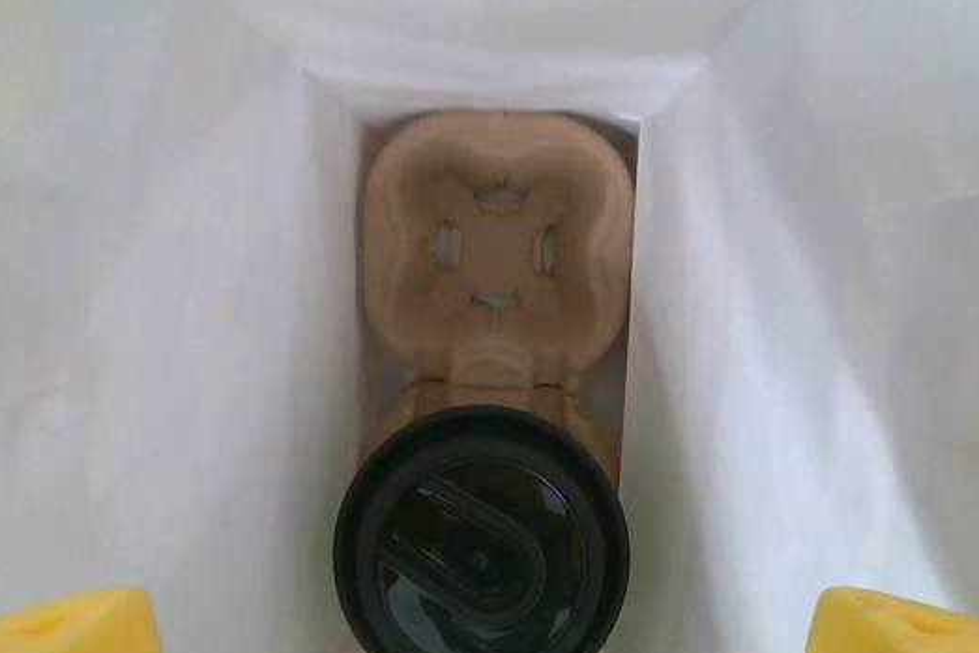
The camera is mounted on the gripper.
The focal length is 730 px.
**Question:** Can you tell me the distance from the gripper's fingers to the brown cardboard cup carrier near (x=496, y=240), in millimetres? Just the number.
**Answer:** 243

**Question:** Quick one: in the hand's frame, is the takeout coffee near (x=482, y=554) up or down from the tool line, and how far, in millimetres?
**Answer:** down 79

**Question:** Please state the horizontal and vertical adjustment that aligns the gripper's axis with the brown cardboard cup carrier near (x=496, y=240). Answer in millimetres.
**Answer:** right 6 / down 27

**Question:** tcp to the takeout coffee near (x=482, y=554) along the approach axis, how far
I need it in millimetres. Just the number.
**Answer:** 100

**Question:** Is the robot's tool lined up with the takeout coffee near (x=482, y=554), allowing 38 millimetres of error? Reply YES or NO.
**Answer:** NO

